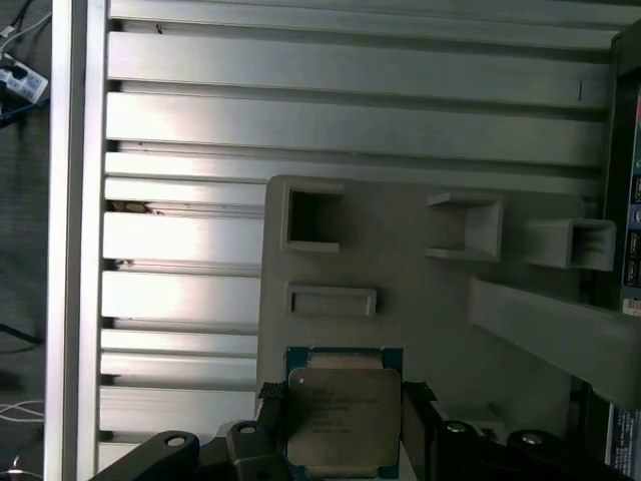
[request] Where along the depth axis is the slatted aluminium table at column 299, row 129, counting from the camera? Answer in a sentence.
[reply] The camera sees the slatted aluminium table at column 299, row 129 at a depth of 264 millimetres.
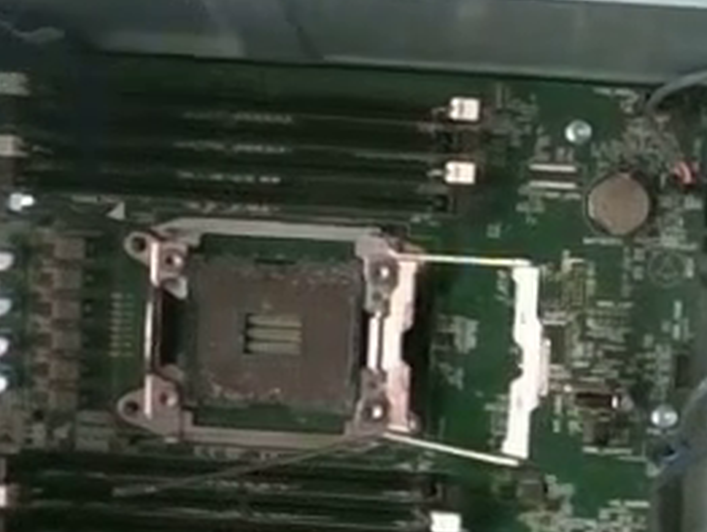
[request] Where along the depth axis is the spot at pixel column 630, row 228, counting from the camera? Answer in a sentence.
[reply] The camera sees the spot at pixel column 630, row 228 at a depth of 356 millimetres.
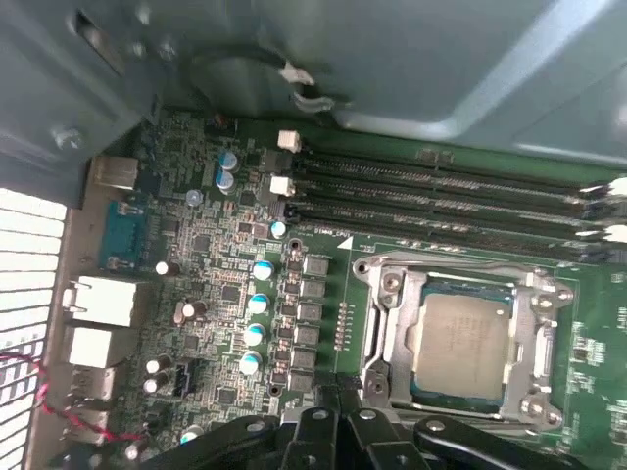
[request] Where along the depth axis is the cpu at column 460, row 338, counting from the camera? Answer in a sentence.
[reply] The camera sees the cpu at column 460, row 338 at a depth of 172 millimetres.
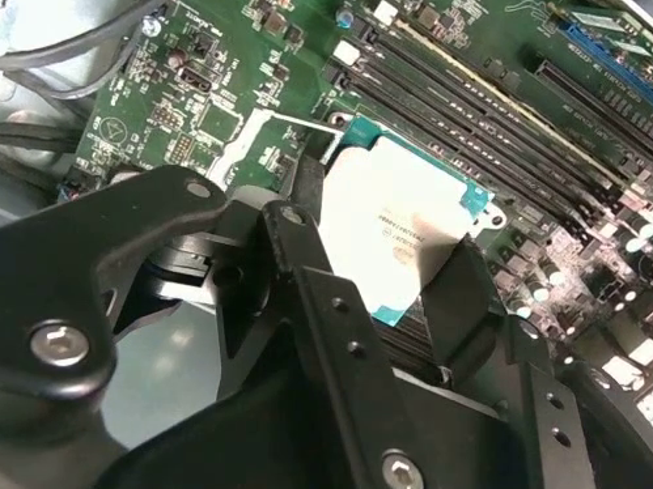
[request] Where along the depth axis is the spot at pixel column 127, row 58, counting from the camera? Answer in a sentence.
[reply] The camera sees the spot at pixel column 127, row 58 at a depth of 226 millimetres.
